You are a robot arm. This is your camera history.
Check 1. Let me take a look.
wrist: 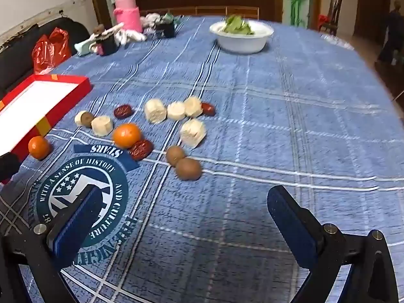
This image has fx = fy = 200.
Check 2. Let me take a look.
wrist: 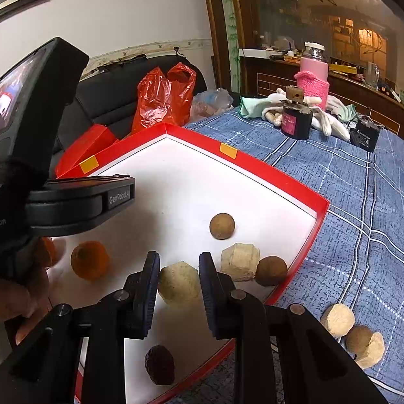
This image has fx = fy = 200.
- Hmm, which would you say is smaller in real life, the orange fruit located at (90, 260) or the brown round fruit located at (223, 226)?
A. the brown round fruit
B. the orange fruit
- A. the brown round fruit
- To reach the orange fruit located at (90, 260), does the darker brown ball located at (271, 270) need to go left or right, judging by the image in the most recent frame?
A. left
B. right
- A. left
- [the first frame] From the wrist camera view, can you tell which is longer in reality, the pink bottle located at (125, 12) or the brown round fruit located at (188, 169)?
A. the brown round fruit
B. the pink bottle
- B. the pink bottle
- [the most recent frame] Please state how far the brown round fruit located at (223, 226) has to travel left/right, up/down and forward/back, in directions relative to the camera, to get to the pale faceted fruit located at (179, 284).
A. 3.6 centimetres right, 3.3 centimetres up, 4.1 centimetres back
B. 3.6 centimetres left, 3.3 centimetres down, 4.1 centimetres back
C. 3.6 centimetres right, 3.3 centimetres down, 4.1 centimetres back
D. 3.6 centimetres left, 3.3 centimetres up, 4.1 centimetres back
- B. 3.6 centimetres left, 3.3 centimetres down, 4.1 centimetres back
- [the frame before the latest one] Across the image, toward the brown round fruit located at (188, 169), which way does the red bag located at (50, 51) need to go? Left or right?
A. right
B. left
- A. right
